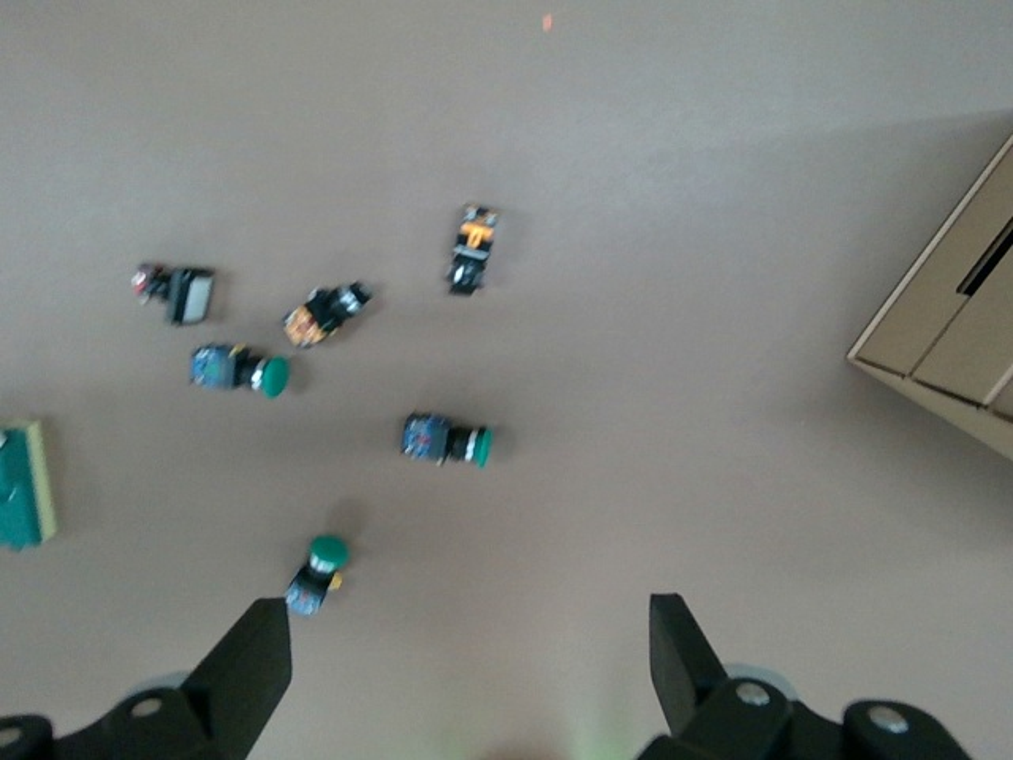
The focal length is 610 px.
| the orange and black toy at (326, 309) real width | 3.6cm |
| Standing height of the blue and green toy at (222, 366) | 3.3cm |
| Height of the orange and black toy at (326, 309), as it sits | 2.7cm |
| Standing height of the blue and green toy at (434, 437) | 3.1cm |
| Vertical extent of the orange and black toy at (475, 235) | 3.5cm |
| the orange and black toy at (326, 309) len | 8.0cm |
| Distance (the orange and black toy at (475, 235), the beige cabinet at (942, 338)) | 36.3cm |
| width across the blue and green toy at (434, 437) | 4.0cm |
